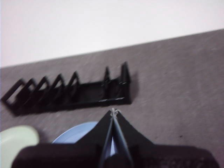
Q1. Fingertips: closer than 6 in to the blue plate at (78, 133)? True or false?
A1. false

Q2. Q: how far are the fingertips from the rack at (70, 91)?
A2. 44.1 cm

